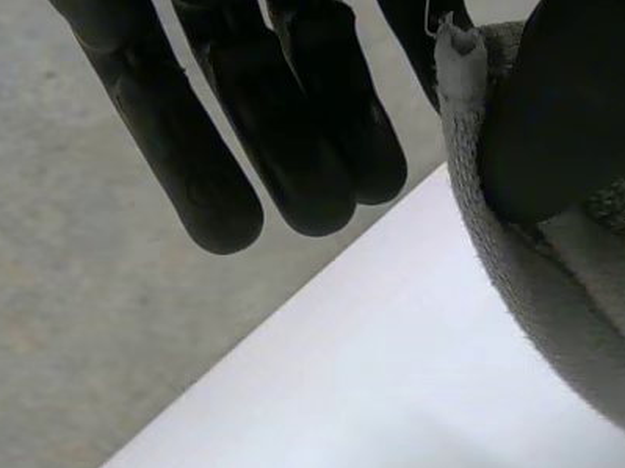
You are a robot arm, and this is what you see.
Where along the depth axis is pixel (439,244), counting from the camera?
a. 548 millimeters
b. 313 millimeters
a
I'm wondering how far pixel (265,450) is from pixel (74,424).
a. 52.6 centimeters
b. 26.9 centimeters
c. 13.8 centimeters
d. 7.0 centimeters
b
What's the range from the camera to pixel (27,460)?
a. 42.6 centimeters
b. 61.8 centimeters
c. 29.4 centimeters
b
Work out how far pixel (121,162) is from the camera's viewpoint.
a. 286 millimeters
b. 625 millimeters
b
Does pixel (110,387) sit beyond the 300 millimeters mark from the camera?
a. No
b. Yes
b
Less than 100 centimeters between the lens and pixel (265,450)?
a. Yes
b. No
a
